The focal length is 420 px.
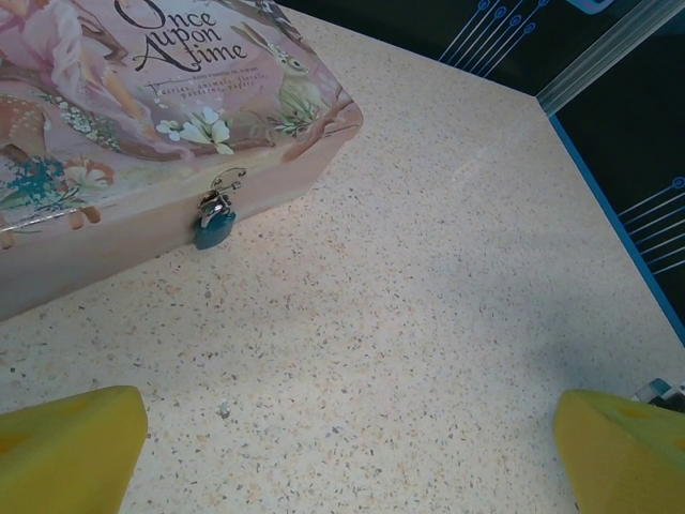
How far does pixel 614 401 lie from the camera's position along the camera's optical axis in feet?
0.27

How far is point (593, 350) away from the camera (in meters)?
0.46

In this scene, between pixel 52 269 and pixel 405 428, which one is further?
pixel 405 428

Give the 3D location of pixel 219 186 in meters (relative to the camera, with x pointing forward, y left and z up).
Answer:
(0.219, 0.064, 0.037)

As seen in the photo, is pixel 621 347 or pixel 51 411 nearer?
pixel 51 411

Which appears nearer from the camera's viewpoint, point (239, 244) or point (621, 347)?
point (239, 244)

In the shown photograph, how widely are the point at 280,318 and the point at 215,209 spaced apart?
90mm

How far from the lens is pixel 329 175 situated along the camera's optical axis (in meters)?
0.38

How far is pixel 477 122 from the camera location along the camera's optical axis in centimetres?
58.6

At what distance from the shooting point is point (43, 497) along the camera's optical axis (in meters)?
0.07

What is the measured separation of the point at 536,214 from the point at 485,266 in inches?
6.62

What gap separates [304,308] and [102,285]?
0.13m

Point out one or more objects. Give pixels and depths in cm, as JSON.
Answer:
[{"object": "padlock", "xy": [214, 220], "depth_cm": 24.7}]

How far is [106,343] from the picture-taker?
22.3cm

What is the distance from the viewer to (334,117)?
27.5 centimetres

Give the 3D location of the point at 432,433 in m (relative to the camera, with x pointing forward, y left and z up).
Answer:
(0.300, -0.066, -0.128)

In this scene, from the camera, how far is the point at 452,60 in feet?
2.15

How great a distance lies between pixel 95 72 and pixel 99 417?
0.18 meters
